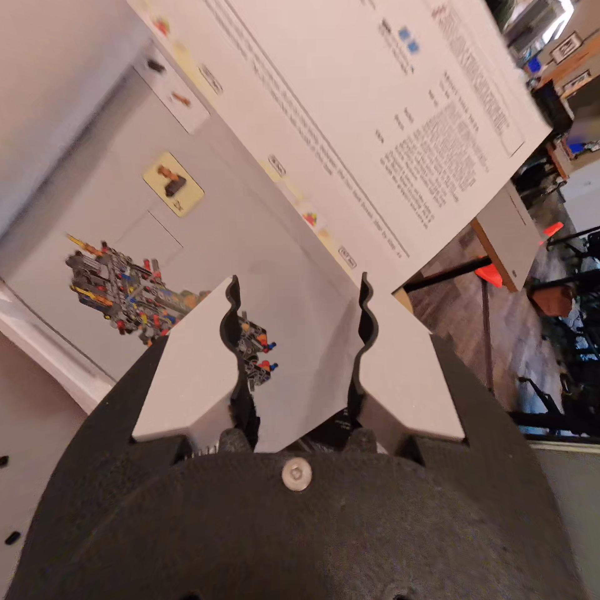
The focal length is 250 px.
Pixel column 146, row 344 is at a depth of eighteen centimetres.
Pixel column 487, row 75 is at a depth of twenty centimetres.
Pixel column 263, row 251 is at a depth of sixteen centimetres.
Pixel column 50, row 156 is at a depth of fifteen centimetres.
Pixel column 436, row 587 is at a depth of four centimetres.
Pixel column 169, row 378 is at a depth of seven centimetres.
